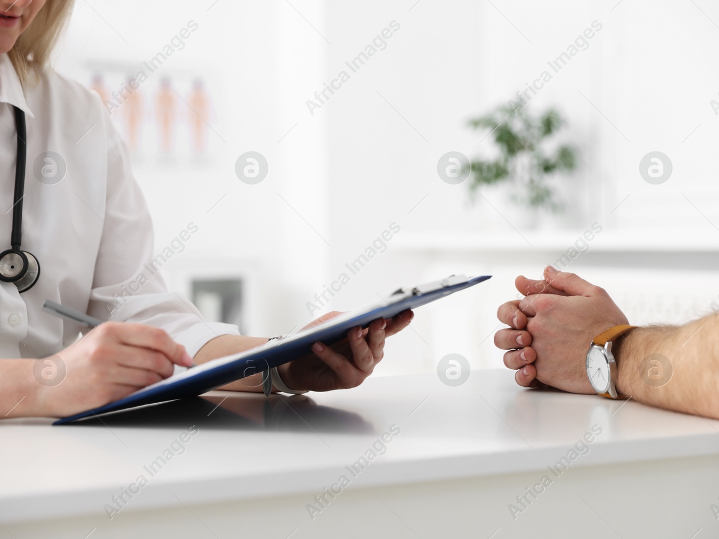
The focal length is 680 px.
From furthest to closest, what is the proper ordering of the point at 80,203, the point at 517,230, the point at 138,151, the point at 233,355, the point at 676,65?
1. the point at 138,151
2. the point at 517,230
3. the point at 676,65
4. the point at 80,203
5. the point at 233,355

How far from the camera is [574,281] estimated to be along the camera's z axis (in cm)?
94

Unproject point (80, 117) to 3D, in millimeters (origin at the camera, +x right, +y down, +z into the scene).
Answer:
(-474, -258, 1160)

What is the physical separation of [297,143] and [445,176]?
3.02 ft

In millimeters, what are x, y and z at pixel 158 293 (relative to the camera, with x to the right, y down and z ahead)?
(-327, 39, 1112)

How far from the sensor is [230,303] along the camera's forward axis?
3970mm

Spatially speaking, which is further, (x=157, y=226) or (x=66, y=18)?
(x=157, y=226)

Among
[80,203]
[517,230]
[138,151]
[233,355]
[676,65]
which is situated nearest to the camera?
[233,355]

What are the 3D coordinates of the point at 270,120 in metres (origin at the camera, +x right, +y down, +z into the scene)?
(-0.57, -0.94, 4.33)

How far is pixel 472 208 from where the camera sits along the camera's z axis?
3.97m

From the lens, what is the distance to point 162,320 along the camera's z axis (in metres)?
1.02

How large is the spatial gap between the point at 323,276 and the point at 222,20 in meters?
1.74

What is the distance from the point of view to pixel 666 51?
8.17ft

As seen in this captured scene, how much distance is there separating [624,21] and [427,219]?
1.56 meters

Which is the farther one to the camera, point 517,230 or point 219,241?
point 219,241

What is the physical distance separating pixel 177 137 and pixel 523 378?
3.53 metres

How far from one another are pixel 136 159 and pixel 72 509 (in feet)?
12.2

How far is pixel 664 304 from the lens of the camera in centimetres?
213

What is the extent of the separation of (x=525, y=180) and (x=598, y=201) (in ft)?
1.38

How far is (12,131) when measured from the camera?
3.50ft

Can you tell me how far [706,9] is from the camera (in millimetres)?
2308

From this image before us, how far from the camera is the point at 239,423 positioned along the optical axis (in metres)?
0.66

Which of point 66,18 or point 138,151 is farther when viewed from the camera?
point 138,151
